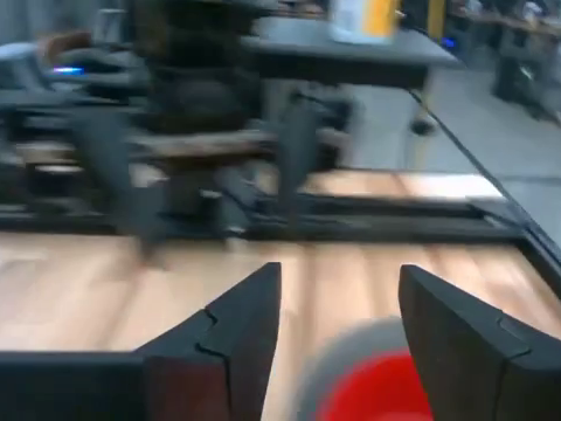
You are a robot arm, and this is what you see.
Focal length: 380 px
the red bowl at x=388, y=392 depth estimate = 20.4 centimeters.
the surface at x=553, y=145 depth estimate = 316.8 centimeters.
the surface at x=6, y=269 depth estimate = 36.9 centimeters.
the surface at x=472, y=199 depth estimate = 45.7 centimeters.
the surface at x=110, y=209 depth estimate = 20.1 centimeters.
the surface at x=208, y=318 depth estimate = 7.2 centimeters.
